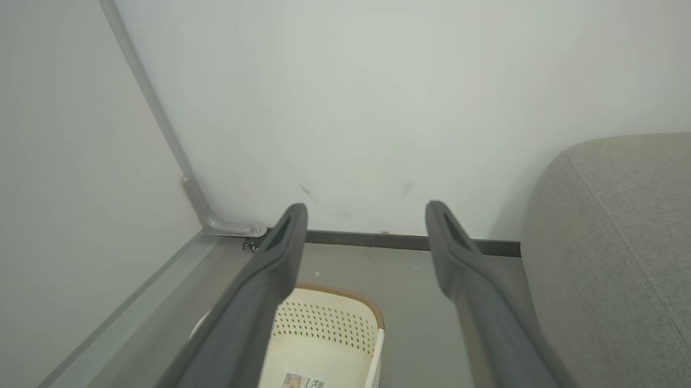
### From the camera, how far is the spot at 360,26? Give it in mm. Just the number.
516

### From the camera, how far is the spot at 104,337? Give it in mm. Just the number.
630

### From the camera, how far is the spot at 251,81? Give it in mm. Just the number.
638

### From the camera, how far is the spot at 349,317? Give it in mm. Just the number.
521

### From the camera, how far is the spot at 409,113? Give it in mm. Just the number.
574

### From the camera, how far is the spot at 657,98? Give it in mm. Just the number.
437

